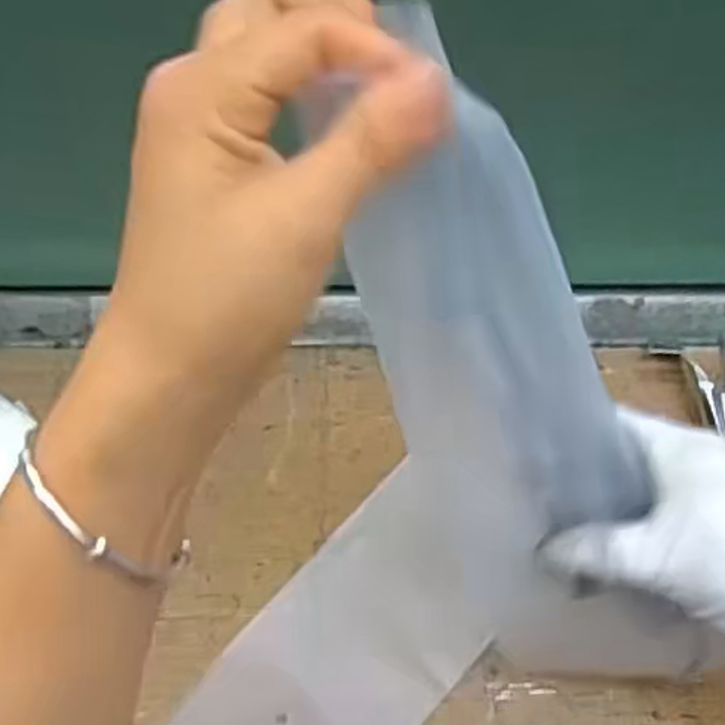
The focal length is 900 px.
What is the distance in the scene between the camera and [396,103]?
0.819 feet

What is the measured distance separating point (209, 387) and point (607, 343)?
11.71 inches

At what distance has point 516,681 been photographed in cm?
42.1

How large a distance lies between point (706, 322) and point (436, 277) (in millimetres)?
259

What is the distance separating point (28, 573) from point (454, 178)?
0.552 feet

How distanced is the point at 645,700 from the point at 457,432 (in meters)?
0.191

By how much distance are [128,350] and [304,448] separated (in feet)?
0.802

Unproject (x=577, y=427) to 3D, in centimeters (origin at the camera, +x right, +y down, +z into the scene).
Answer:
(7.8, 2.4, 31.9)

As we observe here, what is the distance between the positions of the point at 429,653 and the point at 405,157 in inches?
10.31

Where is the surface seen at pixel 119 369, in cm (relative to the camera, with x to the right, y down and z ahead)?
(-6.3, 0.3, 25.4)

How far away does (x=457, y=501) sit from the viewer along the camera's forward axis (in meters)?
0.339

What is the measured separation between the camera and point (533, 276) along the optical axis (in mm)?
296

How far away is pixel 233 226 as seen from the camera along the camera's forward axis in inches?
9.73

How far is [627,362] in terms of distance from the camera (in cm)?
49.1

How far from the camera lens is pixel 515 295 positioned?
0.979 feet

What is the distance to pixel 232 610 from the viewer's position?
1.494ft

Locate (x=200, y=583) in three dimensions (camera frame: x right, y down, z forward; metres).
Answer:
(-0.081, 0.113, 0.462)

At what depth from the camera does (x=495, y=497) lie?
337 millimetres
